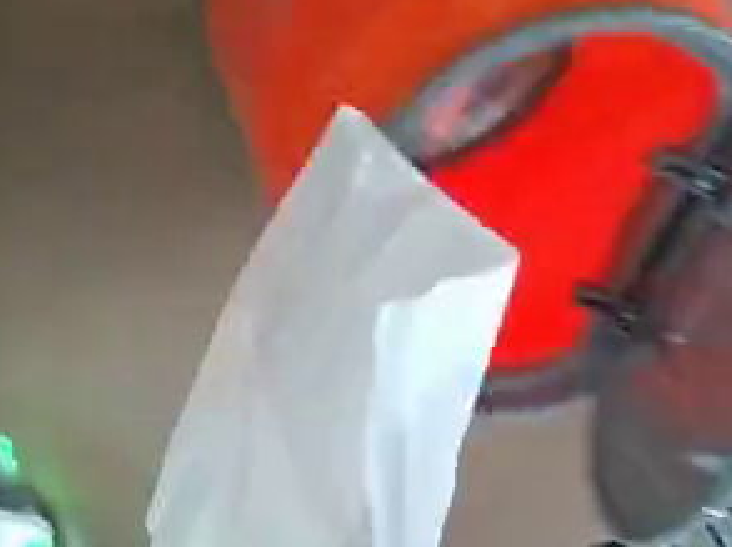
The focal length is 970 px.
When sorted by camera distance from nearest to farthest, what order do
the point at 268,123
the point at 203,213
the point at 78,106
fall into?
the point at 268,123 → the point at 78,106 → the point at 203,213

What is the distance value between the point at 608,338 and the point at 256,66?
165mm

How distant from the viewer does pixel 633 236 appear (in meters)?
0.352

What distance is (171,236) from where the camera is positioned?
1.727 feet

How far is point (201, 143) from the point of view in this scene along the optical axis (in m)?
0.497

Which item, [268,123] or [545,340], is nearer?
[268,123]

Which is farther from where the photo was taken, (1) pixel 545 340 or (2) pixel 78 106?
(2) pixel 78 106

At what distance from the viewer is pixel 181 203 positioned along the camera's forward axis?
51.5cm

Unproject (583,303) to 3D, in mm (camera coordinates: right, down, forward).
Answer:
(84, 12, 366)

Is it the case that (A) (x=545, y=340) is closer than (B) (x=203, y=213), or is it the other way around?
(A) (x=545, y=340)

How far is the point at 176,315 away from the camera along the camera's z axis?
22.02 inches

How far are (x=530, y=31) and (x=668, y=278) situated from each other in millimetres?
116

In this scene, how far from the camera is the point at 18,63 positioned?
0.451m

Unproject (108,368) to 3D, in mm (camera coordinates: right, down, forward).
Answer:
(-147, 56, 570)

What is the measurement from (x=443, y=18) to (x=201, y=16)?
20.2cm

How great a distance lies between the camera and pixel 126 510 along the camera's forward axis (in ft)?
2.124

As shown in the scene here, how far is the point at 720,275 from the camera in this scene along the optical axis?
1.023 feet

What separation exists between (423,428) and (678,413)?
0.546ft

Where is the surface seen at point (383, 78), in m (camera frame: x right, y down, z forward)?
(0.006, -0.056, 0.289)

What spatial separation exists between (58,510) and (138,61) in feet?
1.038

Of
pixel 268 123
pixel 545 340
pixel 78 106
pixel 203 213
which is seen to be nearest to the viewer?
pixel 268 123

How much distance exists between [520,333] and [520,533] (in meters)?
0.458

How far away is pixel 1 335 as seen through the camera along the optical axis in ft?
1.766
